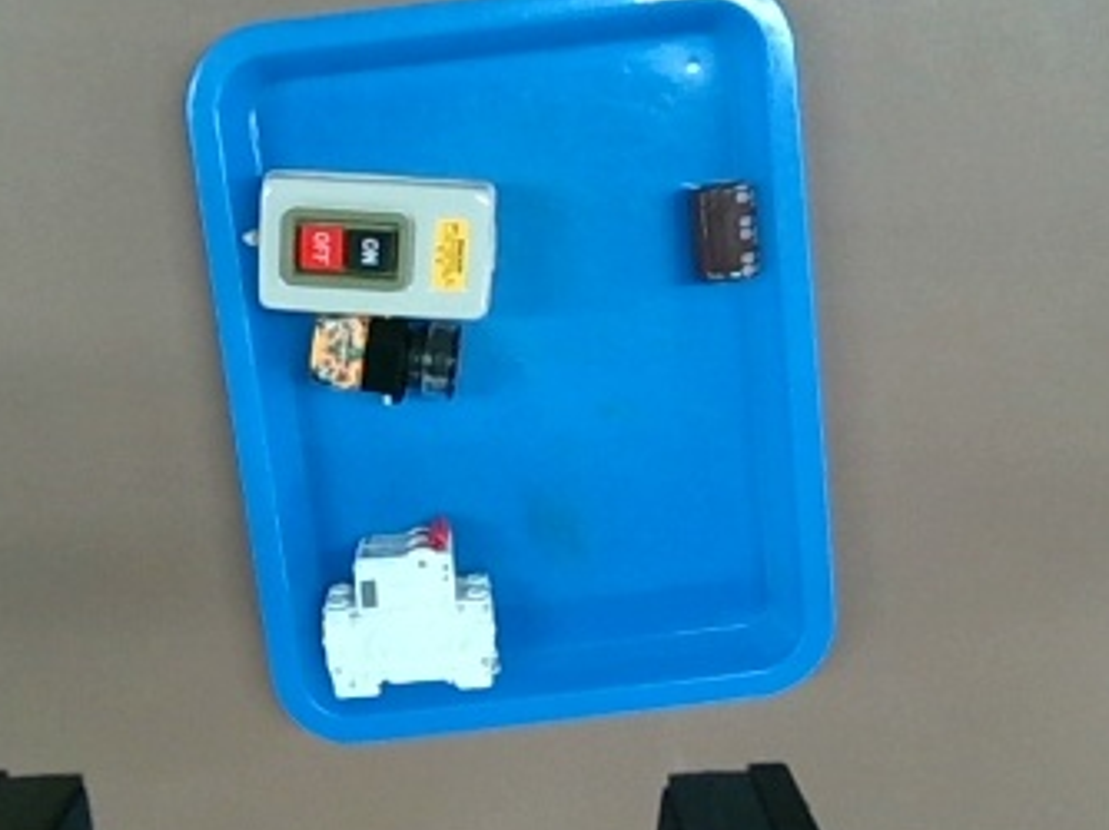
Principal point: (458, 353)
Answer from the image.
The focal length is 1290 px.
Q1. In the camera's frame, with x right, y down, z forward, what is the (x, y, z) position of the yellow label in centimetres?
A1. [-0.2, -4.8, 54.1]

